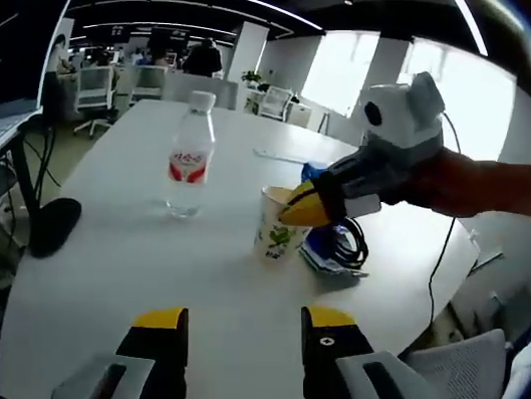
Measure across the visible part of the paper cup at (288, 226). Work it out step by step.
True size ≈ 5.2 cm
Edge pixels: (260, 222), (308, 230)
Size in pixels = √((308 − 260)² + (230 − 222)²) = 49 px
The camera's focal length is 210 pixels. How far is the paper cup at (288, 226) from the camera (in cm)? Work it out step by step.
Distance = focal length × true size ÷ size in pixels = 210 × 5.2 ÷ 49 = 22.3 cm
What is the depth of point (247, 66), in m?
4.632
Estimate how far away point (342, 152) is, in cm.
101.4
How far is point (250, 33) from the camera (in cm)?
408.6
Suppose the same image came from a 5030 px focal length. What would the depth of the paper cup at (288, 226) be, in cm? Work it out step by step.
Distance = focal length × true size ÷ size in pixels = 5030 × 5.2 ÷ 49 = 533.8 cm
